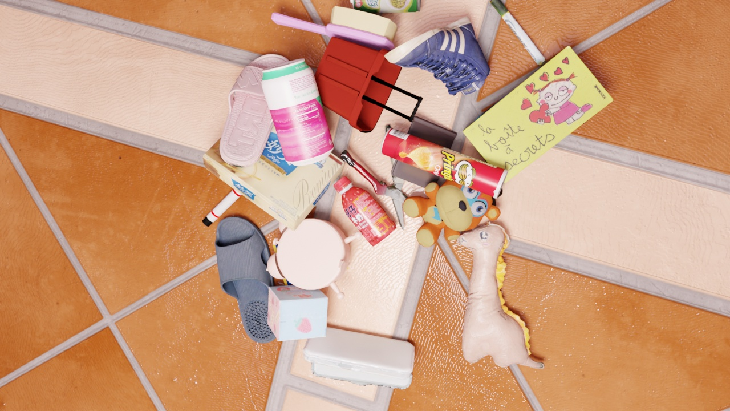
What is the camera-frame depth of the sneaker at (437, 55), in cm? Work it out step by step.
Opposite edges: (387, 59), (472, 25)
Physical size across the line of sight ≈ 15.2 cm
Size in the image = √((472 − 387)² + (59 − 25)²) = 92 px
Focal length ≈ 520 px
Distance = focal length × physical size / size in the image = 520 × 15.2 / 92 = 85.9 cm
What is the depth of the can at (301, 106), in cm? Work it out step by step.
Opposite edges: (283, 64), (312, 164)
Physical size across the line of sight ≈ 17.5 cm
Size in the image = √((312 − 283)² + (164 − 64)²) = 104 px
Distance = focal length × physical size / size in the image = 520 × 17.5 / 104 = 87.5 cm
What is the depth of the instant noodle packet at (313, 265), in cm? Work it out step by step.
Opposite edges: (267, 262), (346, 262)
Physical size across the line of sight ≈ 15.3 cm
Size in the image = 346 − 267 = 79 px
Distance = focal length × physical size / size in the image = 520 × 15.3 / 79 = 100.7 cm
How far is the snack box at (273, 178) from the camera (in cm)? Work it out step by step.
Opposite edges: (204, 166), (342, 166)
Physical size across the line of sight ≈ 25.4 cm
Size in the image = 342 − 204 = 138 px
Distance = focal length × physical size / size in the image = 520 × 25.4 / 138 = 95.7 cm
